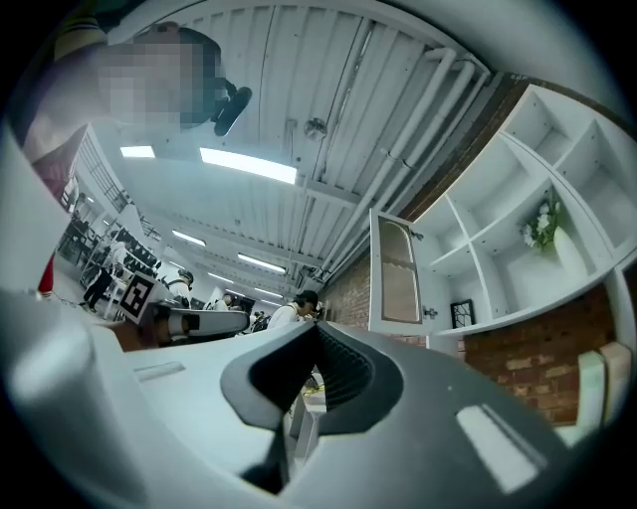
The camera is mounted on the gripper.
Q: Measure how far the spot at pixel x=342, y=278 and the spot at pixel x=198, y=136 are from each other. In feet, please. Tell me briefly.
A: 10.6 ft
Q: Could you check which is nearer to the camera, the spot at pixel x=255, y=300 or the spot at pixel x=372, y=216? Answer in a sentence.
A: That would be the spot at pixel x=372, y=216.
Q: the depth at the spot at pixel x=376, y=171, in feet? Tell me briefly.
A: 5.0 ft.
